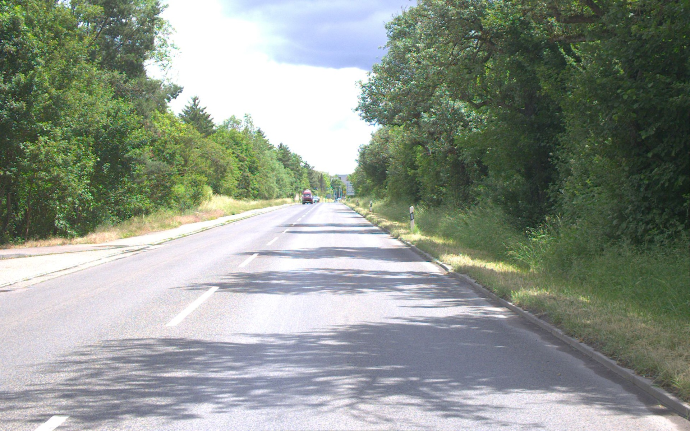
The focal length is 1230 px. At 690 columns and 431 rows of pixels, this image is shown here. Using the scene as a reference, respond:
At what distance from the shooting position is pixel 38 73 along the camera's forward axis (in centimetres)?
4304

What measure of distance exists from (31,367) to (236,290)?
8672 mm

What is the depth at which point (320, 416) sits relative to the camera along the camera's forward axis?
851cm

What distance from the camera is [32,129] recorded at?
138 feet

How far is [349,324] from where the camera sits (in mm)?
14515

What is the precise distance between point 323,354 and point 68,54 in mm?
34569

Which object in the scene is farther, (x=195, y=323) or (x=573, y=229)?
(x=573, y=229)

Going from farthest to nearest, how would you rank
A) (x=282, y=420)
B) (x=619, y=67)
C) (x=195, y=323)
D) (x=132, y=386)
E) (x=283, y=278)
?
(x=283, y=278)
(x=619, y=67)
(x=195, y=323)
(x=132, y=386)
(x=282, y=420)

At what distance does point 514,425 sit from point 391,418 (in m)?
0.83

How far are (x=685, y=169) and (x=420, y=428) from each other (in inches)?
556

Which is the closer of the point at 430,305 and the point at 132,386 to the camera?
the point at 132,386

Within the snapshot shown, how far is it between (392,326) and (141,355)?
3540 millimetres

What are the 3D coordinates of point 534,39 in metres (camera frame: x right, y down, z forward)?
(4.57, -4.07, 29.34)

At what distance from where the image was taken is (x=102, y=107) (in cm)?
4572

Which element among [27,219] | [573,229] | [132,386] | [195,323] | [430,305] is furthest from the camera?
[27,219]

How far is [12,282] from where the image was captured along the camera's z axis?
24615 millimetres

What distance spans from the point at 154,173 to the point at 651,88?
133 ft

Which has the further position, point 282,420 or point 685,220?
point 685,220

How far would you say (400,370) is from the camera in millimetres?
10744

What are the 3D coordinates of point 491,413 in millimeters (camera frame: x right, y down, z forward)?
(1045, 1418, 8666)

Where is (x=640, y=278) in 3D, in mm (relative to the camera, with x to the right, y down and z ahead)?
(4457, 995, 18430)

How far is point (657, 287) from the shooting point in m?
17.8

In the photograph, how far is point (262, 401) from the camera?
9.21m
